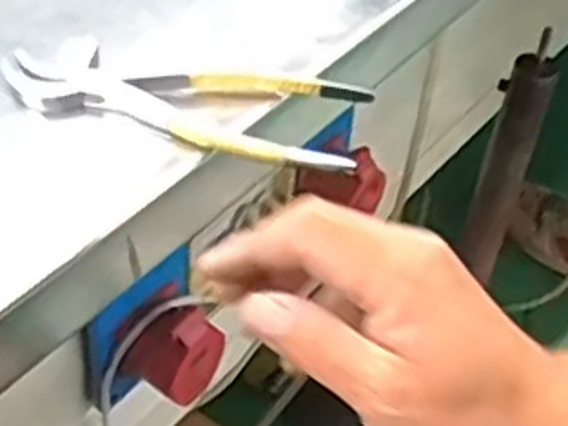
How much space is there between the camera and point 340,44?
57.7 cm

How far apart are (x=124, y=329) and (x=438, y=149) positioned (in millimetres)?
421

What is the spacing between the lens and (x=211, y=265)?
39.4 centimetres

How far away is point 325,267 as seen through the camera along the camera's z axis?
0.38m

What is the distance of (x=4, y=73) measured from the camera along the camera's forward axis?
0.53 metres

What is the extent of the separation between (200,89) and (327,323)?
20.2 cm

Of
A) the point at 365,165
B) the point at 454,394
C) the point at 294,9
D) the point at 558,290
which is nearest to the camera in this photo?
the point at 454,394

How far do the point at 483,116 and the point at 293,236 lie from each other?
28.06 inches

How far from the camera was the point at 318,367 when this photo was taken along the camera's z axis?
376 mm

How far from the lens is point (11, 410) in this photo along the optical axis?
2.772 feet

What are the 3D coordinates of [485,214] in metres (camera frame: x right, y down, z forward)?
(0.212, 0.001, 1.090)

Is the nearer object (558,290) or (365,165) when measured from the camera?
(365,165)

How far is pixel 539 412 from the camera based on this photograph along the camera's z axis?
0.38m

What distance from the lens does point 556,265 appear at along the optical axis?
1.43 meters

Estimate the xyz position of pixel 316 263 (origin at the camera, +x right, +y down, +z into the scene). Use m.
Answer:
(0.012, 0.019, 0.377)

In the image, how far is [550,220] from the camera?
1.41m

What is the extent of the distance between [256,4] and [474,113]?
1.614ft

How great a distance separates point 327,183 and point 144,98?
0.45m

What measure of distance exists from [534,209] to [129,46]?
95.1 centimetres

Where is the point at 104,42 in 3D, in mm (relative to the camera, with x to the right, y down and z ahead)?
(-100, -95, 559)

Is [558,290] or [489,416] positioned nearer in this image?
[489,416]

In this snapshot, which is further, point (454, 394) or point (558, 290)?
point (558, 290)

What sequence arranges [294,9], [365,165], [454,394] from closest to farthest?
1. [454,394]
2. [294,9]
3. [365,165]
